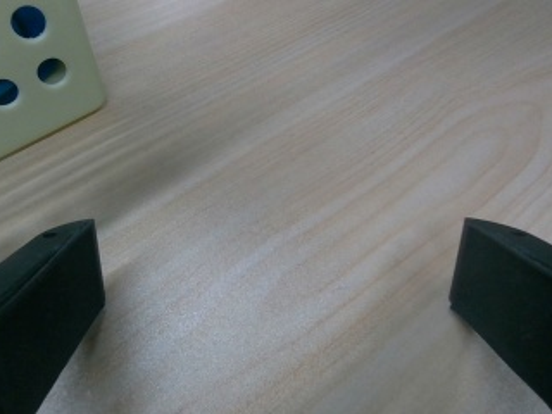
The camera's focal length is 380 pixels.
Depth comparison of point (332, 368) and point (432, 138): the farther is point (432, 138).
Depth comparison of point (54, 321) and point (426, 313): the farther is point (426, 313).
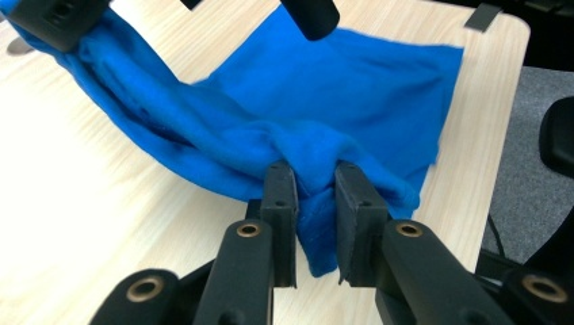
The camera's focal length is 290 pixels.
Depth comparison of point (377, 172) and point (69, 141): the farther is point (69, 141).
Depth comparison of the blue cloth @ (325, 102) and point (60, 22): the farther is the blue cloth @ (325, 102).
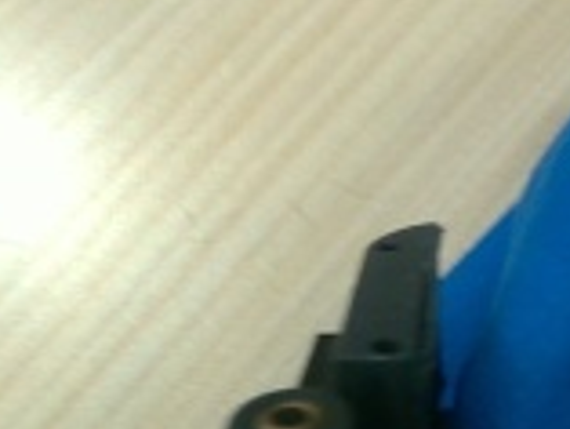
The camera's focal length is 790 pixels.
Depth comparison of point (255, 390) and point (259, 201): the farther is point (259, 201).
